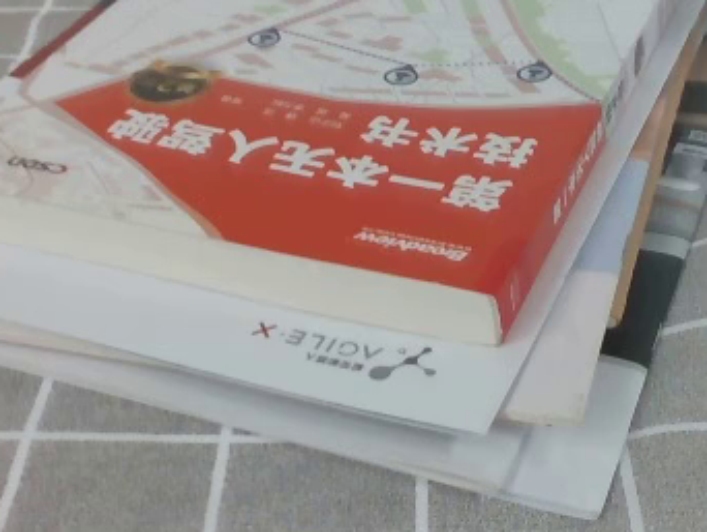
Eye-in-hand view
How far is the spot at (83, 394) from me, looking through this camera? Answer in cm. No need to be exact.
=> 32
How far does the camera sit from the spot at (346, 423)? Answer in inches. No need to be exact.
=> 12
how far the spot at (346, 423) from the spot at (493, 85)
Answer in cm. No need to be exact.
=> 12
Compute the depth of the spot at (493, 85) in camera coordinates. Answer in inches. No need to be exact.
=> 15
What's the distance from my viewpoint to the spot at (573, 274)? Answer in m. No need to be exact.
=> 0.33
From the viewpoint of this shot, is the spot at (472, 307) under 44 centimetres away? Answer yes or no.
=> Yes
